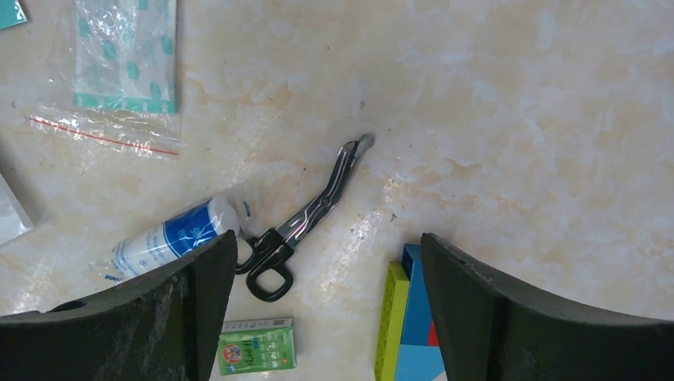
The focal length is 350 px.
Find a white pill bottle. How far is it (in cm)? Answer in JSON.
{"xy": [162, 245], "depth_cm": 22.4}
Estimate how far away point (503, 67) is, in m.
0.237
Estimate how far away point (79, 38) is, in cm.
22.5
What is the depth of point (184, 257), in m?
0.111
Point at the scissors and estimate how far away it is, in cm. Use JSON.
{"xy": [274, 246], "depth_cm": 25.5}
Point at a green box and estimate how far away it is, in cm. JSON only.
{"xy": [256, 345], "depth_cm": 25.6}
